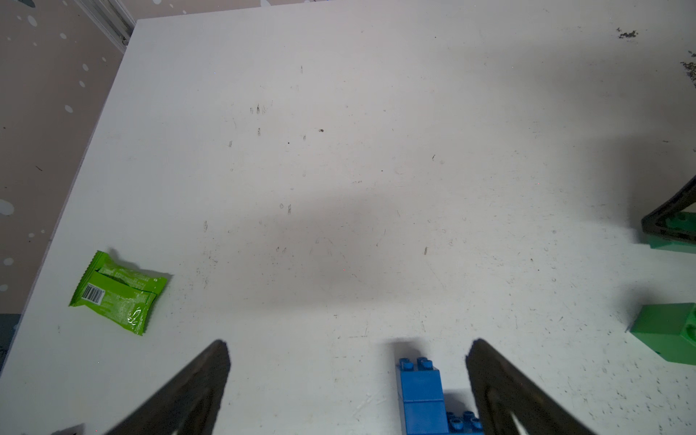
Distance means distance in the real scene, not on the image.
Measure the straight-line distance from the spot at column 571, row 303 to the spot at column 404, row 206. Answer in a sentence.
=> It comes to 18.0 centimetres.
Give an estimate of the distance between the spot at column 146, row 278 and the spot at column 573, row 317. Tell me briefly.
=> Around 42.4 centimetres, point to point.
What's the depth of the spot at column 498, row 368 in this frame? Tell me briefly.
=> About 7.8 centimetres from the camera.
I'd like to know the distance between the spot at column 172, row 40 and the spot at column 332, row 98. Tell me briefly.
=> 30.1 centimetres or so.
What is the depth value of the spot at column 571, row 303? Tell me briefly.
=> Somewhere near 23.4 centimetres.
